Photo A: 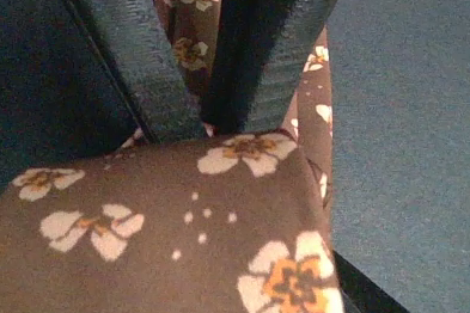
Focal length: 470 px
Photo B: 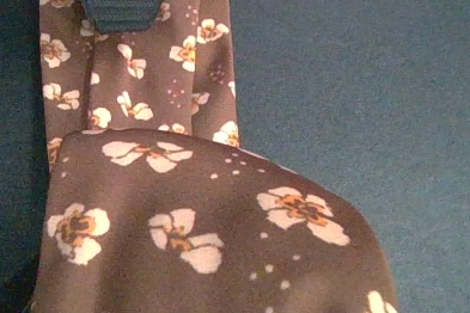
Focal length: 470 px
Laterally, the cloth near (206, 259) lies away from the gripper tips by 0.005 m to the right.
